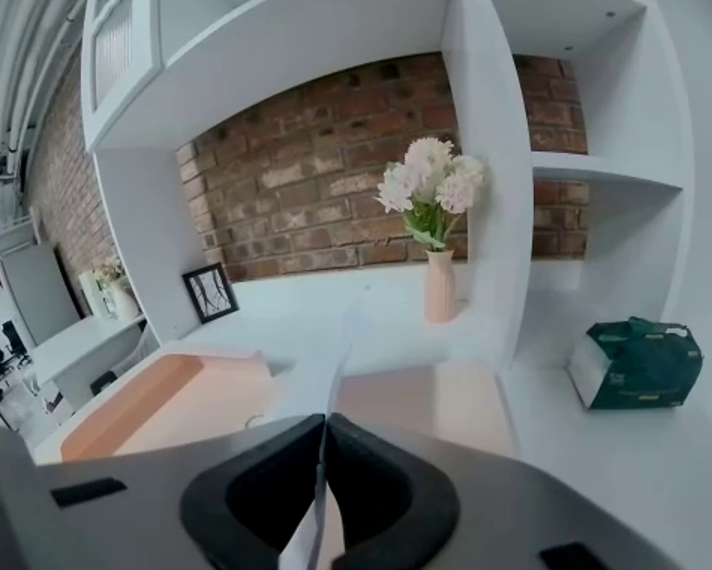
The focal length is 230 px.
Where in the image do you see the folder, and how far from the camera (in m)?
(179, 395), 0.289 m

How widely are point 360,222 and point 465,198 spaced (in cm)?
32.9

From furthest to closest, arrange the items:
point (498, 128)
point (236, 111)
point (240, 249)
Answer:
point (240, 249) → point (236, 111) → point (498, 128)

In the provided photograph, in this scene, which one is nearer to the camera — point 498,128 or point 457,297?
point 498,128

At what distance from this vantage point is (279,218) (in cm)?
58.9

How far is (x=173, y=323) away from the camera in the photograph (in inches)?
18.77

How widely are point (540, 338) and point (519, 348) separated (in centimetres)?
5.0

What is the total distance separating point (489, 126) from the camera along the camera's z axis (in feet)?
0.79

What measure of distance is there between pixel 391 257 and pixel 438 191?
31.2 centimetres

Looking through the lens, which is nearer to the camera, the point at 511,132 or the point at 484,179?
the point at 511,132

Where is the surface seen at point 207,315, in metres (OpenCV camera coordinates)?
(-0.427, 0.083, 0.570)

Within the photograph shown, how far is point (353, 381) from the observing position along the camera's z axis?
296 millimetres

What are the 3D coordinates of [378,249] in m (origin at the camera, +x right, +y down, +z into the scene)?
(0.056, -0.088, 0.569)

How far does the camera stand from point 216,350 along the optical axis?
311mm

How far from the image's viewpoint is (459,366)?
0.29m

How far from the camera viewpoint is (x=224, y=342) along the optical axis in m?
0.45

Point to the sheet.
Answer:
[314, 561]

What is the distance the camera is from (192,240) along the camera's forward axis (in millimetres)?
562

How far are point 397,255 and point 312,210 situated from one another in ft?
0.80
